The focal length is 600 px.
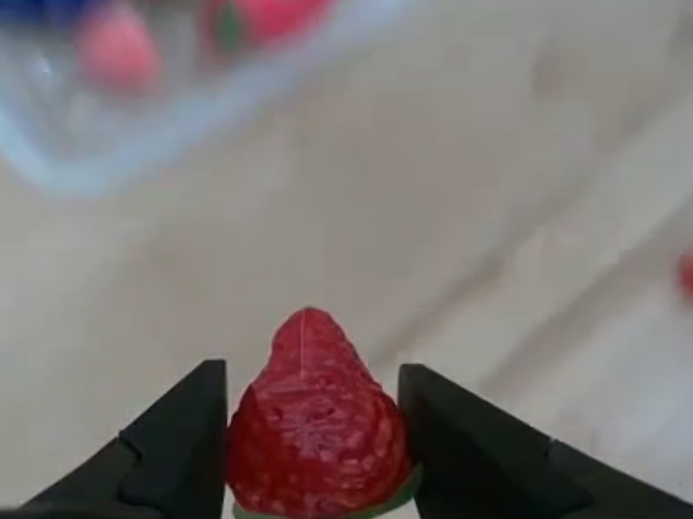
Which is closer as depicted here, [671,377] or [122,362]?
[122,362]

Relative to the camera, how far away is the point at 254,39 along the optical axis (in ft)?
0.755

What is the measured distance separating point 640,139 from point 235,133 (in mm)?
211

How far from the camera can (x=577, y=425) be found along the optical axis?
330 mm

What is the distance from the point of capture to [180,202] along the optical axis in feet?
0.848

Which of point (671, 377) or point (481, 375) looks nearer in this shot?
point (481, 375)

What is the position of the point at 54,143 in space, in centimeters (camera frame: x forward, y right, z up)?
(24.1, -12.3, 4.9)

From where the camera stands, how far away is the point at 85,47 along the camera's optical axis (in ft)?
0.731

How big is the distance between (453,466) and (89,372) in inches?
8.31

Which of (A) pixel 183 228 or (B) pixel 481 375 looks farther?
(B) pixel 481 375

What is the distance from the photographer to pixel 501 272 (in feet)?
1.020

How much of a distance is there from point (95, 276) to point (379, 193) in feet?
0.444

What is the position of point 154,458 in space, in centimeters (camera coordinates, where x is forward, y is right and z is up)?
(6.6, -2.2, -2.3)

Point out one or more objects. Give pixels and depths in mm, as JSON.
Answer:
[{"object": "red toy strawberry", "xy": [313, 438], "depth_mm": 90}]

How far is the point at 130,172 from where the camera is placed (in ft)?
0.821

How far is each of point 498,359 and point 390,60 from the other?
156 millimetres

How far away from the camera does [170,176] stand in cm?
25.7

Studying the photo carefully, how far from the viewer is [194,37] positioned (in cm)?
25.1
